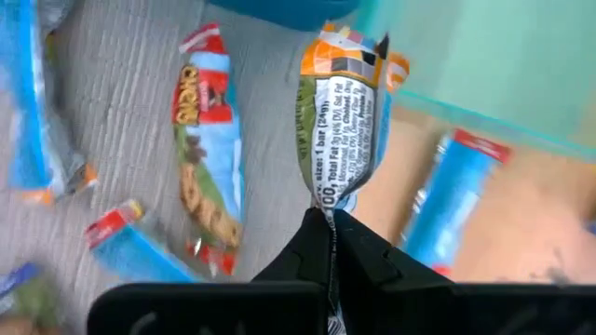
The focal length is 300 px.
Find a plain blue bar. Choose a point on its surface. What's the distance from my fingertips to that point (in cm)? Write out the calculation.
Where the fingertips would meet: at (328, 220), depth ≈ 10.9 cm
Plain blue bar: at (457, 201), depth ≈ 17.6 cm
Forward = object depth - fingertip depth = 17.6 - 10.9 = 6.7 cm
Right of the fingertips ≈ 8.2 cm
Down from the fingertips ≈ 0.1 cm
Distance = sqrt(forward^2 + right^2 + down^2) = sqrt(6.7^2 + 8.2^2 + 0.1^2) = 10.6 cm
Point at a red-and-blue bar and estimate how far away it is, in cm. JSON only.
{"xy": [207, 181], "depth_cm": 16.3}
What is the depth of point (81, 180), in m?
0.17
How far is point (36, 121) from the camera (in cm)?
14.4
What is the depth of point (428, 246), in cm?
18.4
